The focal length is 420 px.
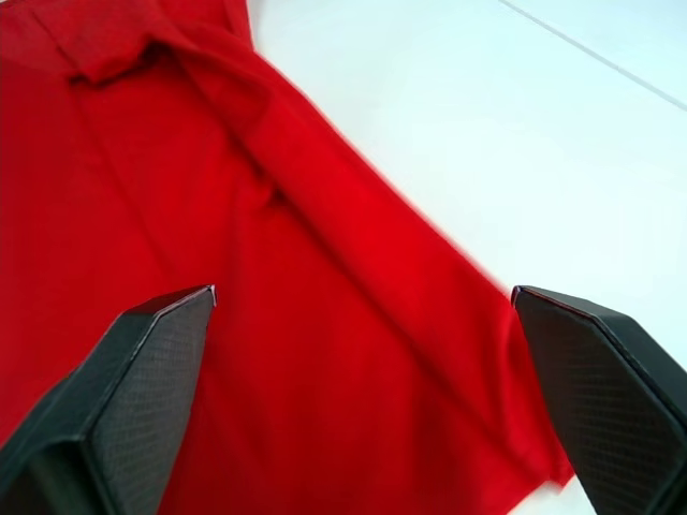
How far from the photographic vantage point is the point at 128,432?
6.1 cm

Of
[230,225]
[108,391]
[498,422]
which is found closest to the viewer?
[108,391]

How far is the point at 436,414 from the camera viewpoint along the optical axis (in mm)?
125

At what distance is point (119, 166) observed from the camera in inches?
7.61

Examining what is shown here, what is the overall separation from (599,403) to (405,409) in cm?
6.6

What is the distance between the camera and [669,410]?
5.6cm

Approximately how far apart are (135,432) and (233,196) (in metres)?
0.13

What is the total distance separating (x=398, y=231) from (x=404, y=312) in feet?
0.13

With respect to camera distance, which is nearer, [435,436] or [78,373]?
[78,373]

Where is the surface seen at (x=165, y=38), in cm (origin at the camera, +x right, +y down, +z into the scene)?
(-9.7, -11.6, 22.5)

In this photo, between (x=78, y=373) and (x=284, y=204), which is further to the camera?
(x=284, y=204)

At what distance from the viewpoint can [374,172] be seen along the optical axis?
19.8cm

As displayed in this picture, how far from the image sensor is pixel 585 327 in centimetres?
7.2

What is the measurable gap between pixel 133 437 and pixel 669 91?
34.4cm

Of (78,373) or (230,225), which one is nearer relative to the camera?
(78,373)

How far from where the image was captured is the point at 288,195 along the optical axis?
184 mm

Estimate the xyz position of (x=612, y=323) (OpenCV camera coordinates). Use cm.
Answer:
(4.5, 1.2, 7.0)

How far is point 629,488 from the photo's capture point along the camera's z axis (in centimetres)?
6.2

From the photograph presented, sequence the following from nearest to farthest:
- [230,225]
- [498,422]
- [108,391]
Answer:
[108,391] < [498,422] < [230,225]

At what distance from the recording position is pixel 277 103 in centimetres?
20.9

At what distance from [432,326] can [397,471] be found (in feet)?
0.15

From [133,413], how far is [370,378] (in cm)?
8.1

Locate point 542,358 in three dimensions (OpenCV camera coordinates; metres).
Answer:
(0.042, 0.023, 0.090)
